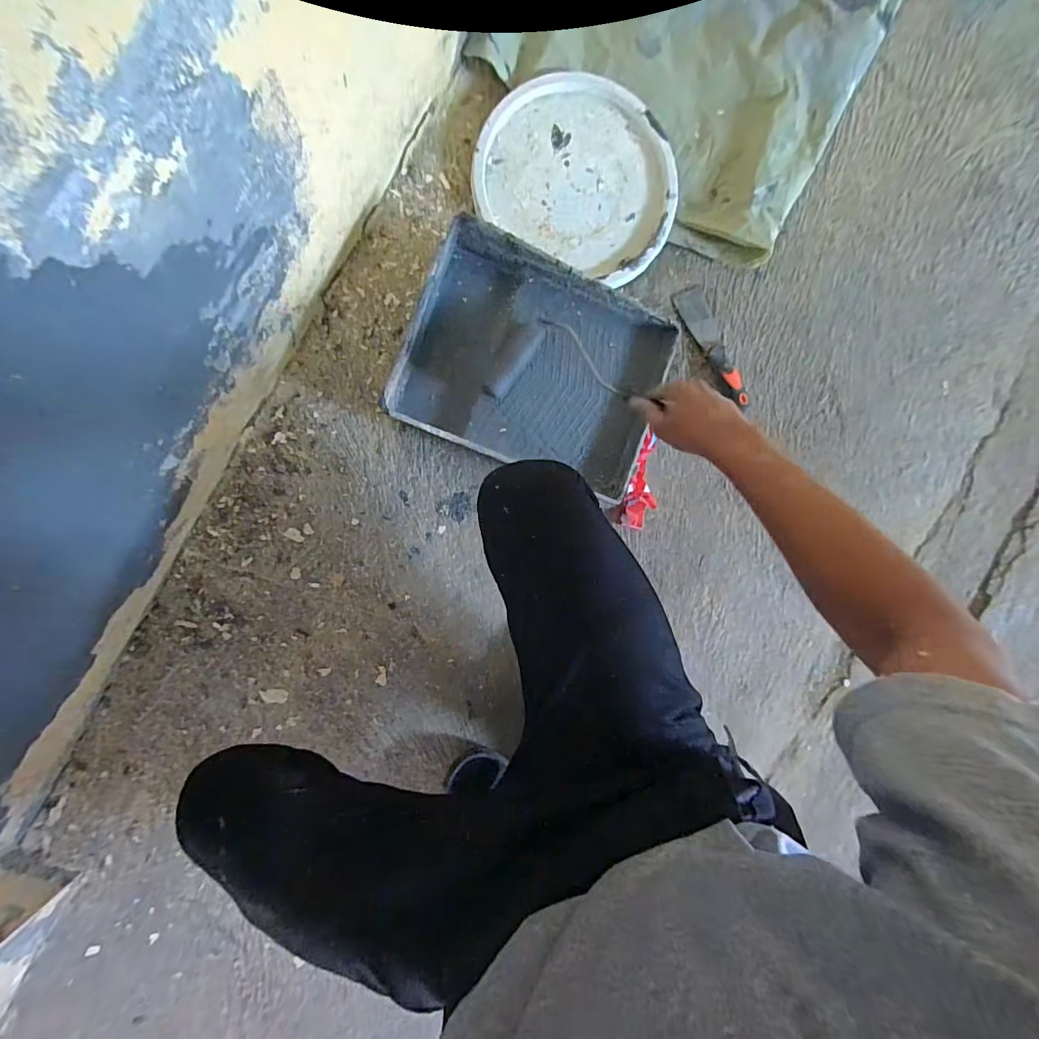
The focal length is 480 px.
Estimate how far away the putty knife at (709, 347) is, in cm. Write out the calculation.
Opposite edges: (684, 288), (740, 408)
Real size parallel to the image plane ≈ 20.0 cm
Size in the image = √((740 - 684)² + (408 - 288)²) = 132 px
Distance = focal length × real size / size in the image = 480 × 20.0 / 132 = 72.7 cm
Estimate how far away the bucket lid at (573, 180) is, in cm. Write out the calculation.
Opposite edges: (485, 120), (673, 223)
Real size parallel to the image plane ≈ 31.5 cm
Size in the image = √((673 - 485)² + (223 - 120)²) = 214 px
Distance = focal length × real size / size in the image = 480 × 31.5 / 214 = 70.7 cm
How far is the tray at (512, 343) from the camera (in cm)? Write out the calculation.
Opposite edges: (407, 333), (644, 432)
Real size parallel to the image plane ≈ 36.1 cm
Size in the image = √((644 - 407)² + (432 - 333)²) = 257 px
Distance = focal length × real size / size in the image = 480 × 36.1 / 257 = 67.4 cm
